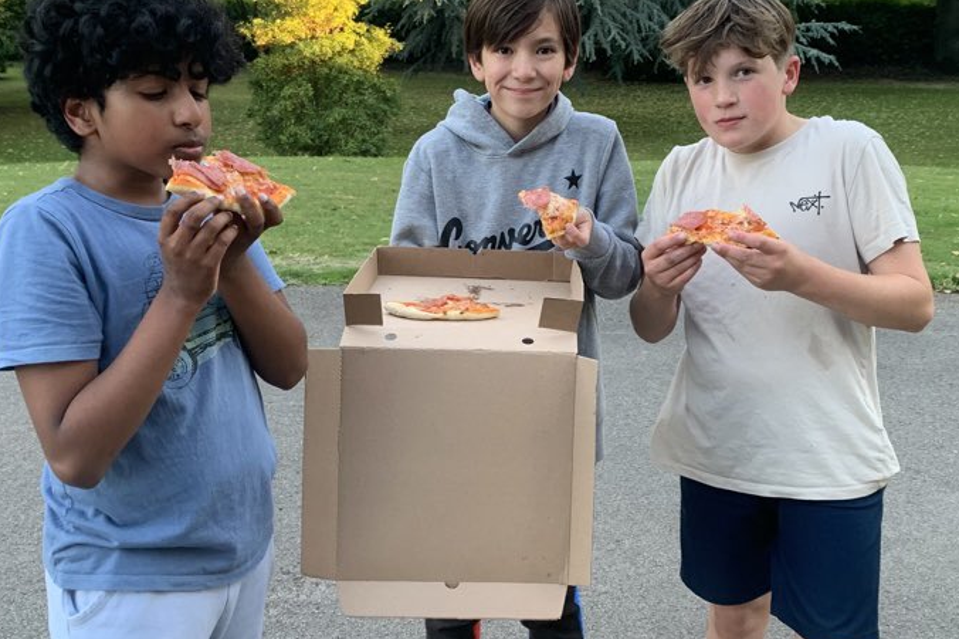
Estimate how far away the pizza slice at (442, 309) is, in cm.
189.8
